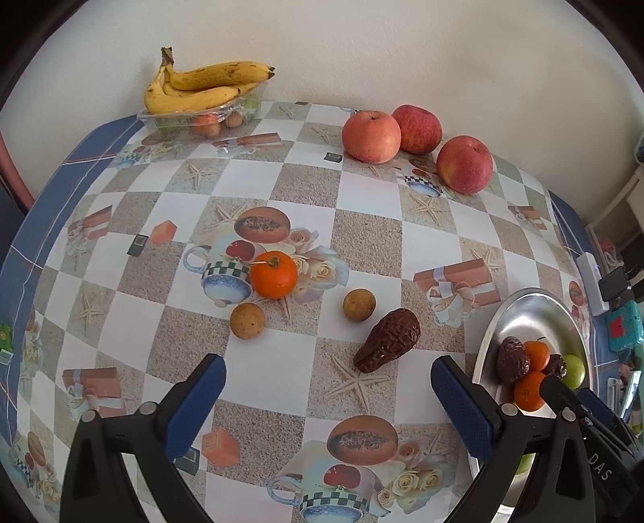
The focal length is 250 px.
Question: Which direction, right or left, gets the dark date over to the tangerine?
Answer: Left

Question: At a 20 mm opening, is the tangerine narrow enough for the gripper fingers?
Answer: No

